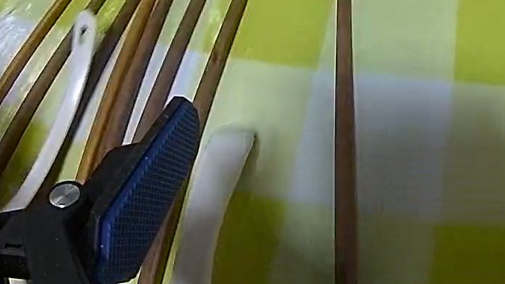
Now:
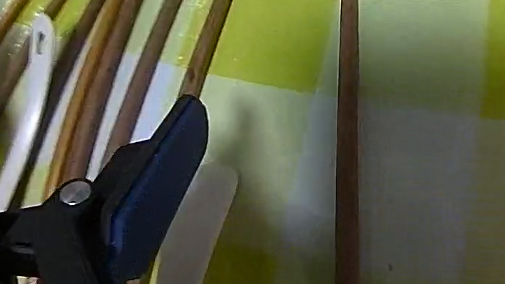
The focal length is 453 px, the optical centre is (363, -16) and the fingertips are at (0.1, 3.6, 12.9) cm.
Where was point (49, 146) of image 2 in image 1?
[86, 125]
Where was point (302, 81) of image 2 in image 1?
[307, 60]
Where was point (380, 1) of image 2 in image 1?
out of view
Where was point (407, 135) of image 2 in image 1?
[394, 104]
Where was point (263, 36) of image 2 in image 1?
[273, 28]
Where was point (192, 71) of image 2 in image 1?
[215, 56]
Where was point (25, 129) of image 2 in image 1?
[66, 111]
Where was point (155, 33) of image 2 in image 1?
[182, 28]
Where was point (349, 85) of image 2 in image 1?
[344, 69]
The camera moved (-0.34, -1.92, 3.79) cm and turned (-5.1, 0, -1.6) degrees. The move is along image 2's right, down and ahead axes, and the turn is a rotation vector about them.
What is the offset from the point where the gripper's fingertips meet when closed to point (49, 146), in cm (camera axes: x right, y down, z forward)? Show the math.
Same point in image 1: (86, 125)
Lens distortion: too large to triangulate
Estimated depth ≈ 14.5 cm
Right of the camera ≈ -13.0 cm
Down from the camera ≈ 6.7 cm
From the fingertips = (right, down, depth) - fingertips = (-13.0, 6.7, 14.5) - (0.1, 3.6, 12.9) = (-13.1, 3.1, 1.6) cm
Between the fingers? no
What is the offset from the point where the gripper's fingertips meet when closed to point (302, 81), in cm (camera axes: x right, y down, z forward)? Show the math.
Same point in image 1: (307, 60)
Lens distortion: small
With the camera's turn undone = (307, 60) rotated by (5.1, 0, 1.6) degrees = (306, 17)
Disparity in y = 17 - 81 = -64 px
Pixels from centre = 17 - (-16) = 33 px
Depth = (focal length * move down - pixels from centre * move ahead) / disparity = (453 * (-1.92) - 33 * 3.79) / (-64) = (-869.76 - 125.07) / (-64) = -994.83 / (-64) = 15.5 cm
Right of the camera = (x - centre x) * depth / focal length = (302 - 363) * 15.5 / 453 = -2.1 cm
Down from the camera = (y - centre y) * depth / focal length = (81 - (-16)) * 15.5 / 453 = 3.3 cm
From the fingertips = (right, down, depth) - fingertips = (-2.1, 3.3, 15.5) - (0.1, 3.6, 12.9) = (-2.2, -0.3, 2.6) cm
Between the fingers? no
